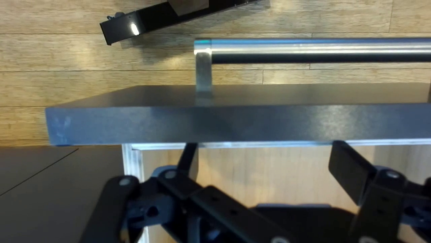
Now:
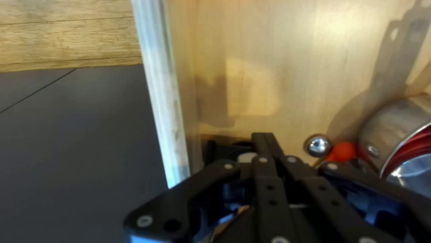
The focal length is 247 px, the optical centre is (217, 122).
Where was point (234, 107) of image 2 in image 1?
hidden
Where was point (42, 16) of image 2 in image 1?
[58, 101]
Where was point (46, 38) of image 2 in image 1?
hidden
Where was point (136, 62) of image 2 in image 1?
hidden
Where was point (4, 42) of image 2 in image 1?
[19, 120]
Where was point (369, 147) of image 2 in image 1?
out of view
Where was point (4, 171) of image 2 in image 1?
out of view
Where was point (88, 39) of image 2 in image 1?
hidden
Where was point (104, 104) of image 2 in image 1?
[100, 188]
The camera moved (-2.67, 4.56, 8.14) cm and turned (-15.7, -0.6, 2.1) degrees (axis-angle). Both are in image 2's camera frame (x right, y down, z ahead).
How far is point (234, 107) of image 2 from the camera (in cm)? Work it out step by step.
Match in image 1: hidden, so can't triangulate
Depth by eye ~ 20.5 cm
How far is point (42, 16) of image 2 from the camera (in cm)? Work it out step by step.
Match in image 1: (58, 101)
Lens distortion: small
With the camera's turn undone = (58, 101) rotated by (15.7, 0.6, -2.1) degrees = (50, 36)
Shift in y = 36 - 16 = 20 px
Pixels from centre = 36 - 122 = -86 px
Depth = (focal length * move down - pixels from centre * move ahead) / shift = (247 * 4.56 - (-86) * 8.14) / 20 = (1126.32 - (-700.04)) / 20 = 1826.36 / 20 = 91.3 cm
